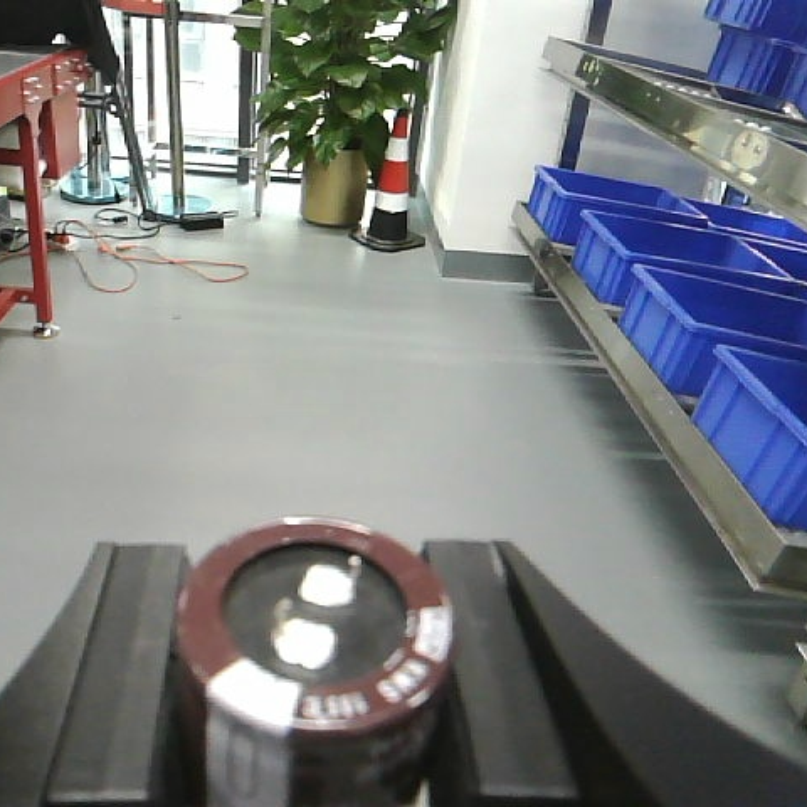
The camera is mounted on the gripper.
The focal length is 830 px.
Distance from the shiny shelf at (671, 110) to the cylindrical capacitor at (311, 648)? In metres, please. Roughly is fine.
About 2.0m.
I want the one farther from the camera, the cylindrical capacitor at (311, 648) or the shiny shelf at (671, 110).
The shiny shelf.
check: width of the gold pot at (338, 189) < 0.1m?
No.
